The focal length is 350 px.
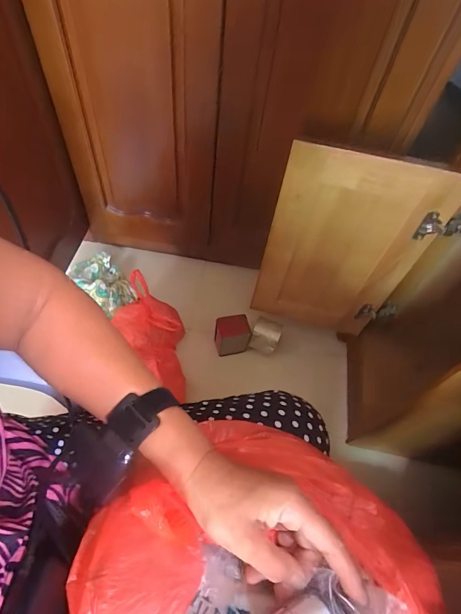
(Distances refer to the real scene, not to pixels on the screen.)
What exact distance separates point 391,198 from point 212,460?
2.041 feet

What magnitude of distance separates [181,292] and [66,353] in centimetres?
116.2

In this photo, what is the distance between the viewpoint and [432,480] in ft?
2.62

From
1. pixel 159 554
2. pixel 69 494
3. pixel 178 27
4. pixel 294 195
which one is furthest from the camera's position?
pixel 178 27

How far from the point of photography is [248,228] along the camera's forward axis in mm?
1355

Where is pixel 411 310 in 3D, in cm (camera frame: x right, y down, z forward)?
(46.1, 1.2, 92.6)

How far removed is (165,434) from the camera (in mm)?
273

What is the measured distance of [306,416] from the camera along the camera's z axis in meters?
0.40

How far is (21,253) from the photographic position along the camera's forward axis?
28.7 centimetres

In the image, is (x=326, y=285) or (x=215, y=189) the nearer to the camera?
(x=326, y=285)

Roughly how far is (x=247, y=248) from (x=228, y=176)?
258 mm

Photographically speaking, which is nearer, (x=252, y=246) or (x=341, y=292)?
(x=341, y=292)

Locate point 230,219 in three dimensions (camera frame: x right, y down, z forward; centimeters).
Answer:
(-0.5, -32.5, 136.1)

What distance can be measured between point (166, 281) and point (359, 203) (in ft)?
2.91

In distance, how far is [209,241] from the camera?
1.39 metres

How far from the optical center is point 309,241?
2.793 feet

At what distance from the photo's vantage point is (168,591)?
224 mm

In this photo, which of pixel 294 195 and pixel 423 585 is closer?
pixel 423 585

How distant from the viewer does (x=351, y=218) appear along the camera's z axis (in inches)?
29.91

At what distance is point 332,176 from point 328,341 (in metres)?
0.55

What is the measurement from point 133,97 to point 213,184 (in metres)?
0.60

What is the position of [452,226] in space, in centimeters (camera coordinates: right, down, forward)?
(42.0, -14.9, 70.9)

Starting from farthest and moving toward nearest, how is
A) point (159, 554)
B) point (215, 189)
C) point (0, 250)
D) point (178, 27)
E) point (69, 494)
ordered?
point (215, 189) → point (178, 27) → point (69, 494) → point (0, 250) → point (159, 554)
